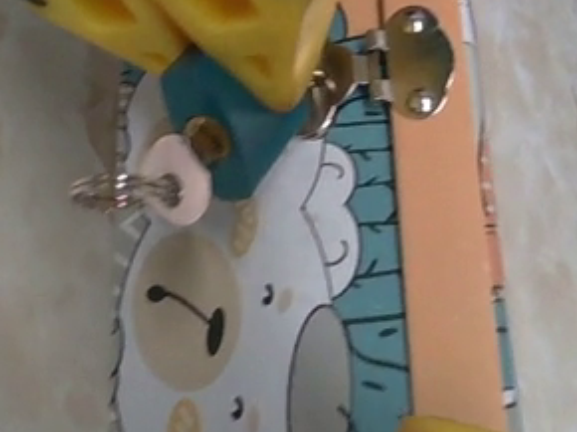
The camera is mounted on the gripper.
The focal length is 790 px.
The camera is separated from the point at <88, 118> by 23.5 centimeters.
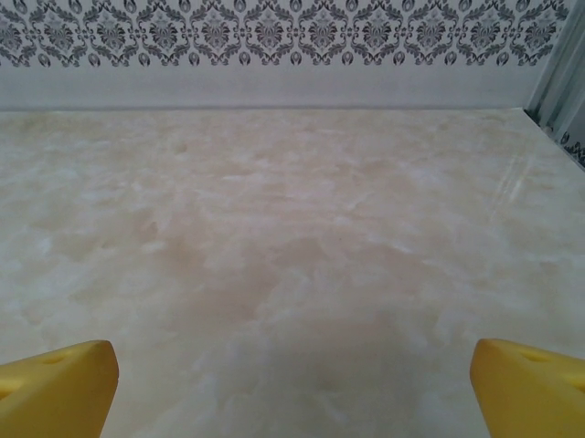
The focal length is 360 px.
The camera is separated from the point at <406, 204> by 28.8 centimeters.
